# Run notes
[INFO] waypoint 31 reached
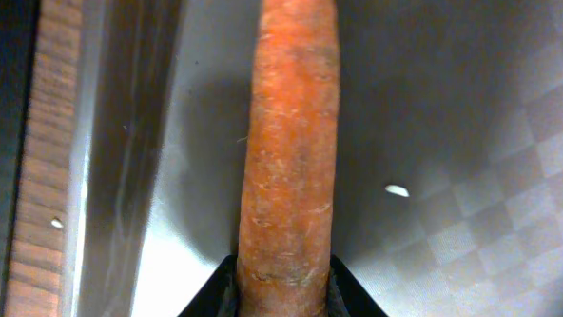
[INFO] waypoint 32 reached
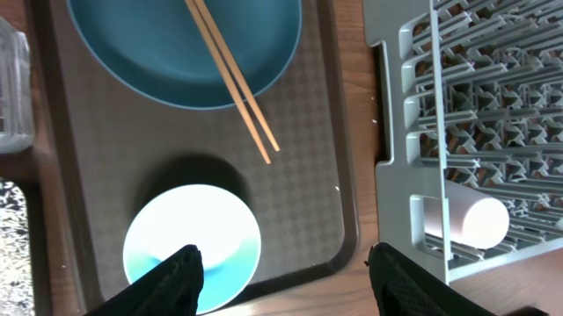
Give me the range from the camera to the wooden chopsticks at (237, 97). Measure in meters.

About 0.261 metres

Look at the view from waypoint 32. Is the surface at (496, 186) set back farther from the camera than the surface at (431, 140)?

Yes

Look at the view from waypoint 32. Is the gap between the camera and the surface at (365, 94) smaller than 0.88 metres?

Yes

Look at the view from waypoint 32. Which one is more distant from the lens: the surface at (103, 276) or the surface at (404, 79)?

The surface at (404, 79)

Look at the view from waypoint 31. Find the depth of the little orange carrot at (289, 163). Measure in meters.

About 0.073 metres

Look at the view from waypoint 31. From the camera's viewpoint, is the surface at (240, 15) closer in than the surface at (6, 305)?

Yes

